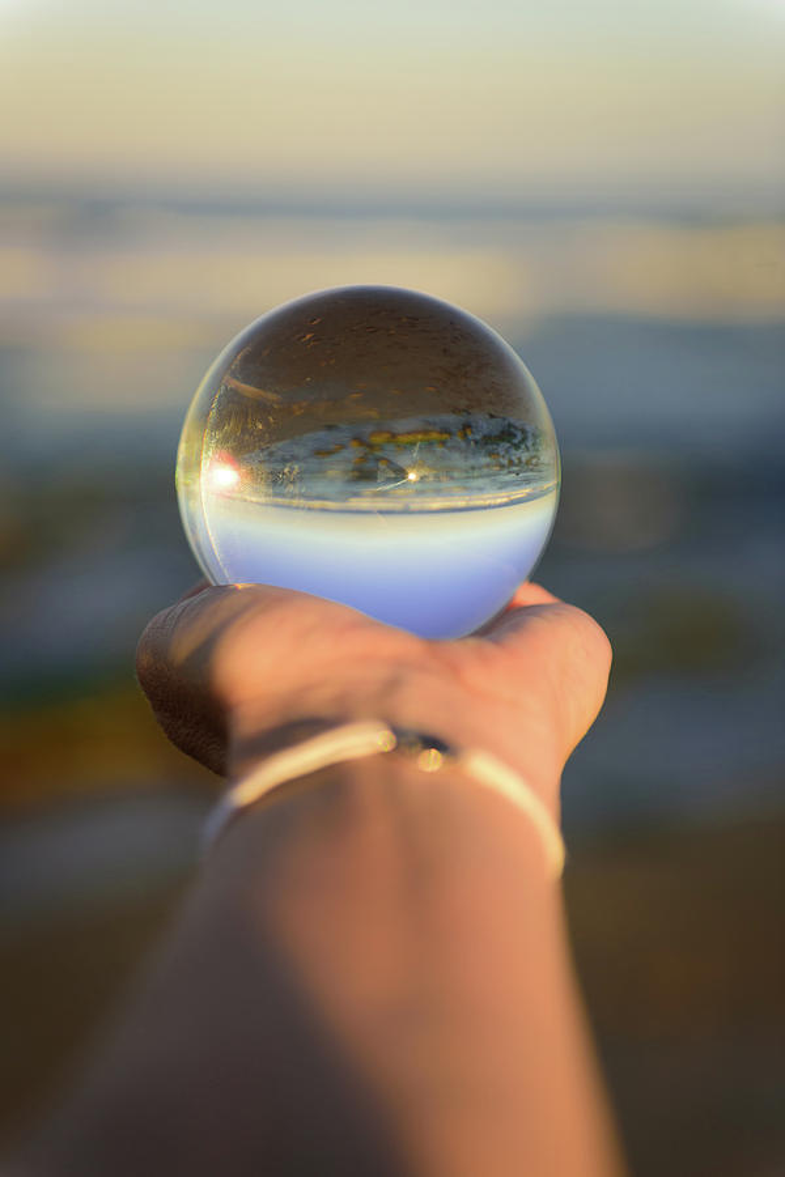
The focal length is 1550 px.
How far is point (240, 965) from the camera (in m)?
0.223
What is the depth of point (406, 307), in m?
0.332
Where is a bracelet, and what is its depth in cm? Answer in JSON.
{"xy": [370, 746], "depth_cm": 26.9}
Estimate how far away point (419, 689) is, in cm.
28.8
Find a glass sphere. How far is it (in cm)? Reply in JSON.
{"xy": [370, 459], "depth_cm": 31.6}
